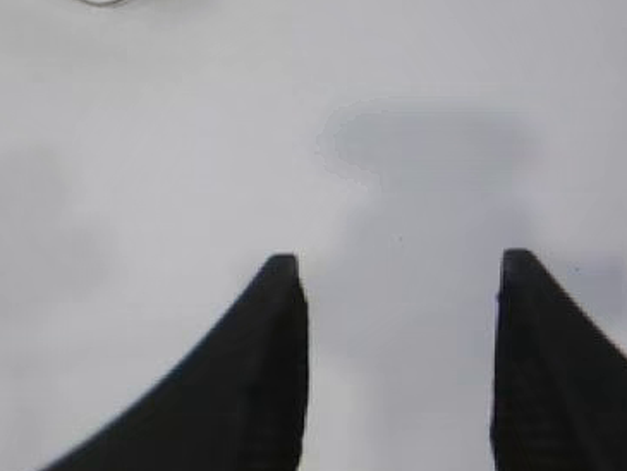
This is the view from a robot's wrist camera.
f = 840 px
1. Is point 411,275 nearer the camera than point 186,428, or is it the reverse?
point 186,428
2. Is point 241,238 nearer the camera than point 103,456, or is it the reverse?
point 103,456
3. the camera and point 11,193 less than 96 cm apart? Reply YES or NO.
YES
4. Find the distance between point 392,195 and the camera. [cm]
39.6
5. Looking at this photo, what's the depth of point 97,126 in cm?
40.5
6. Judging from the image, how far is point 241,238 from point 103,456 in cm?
30.6
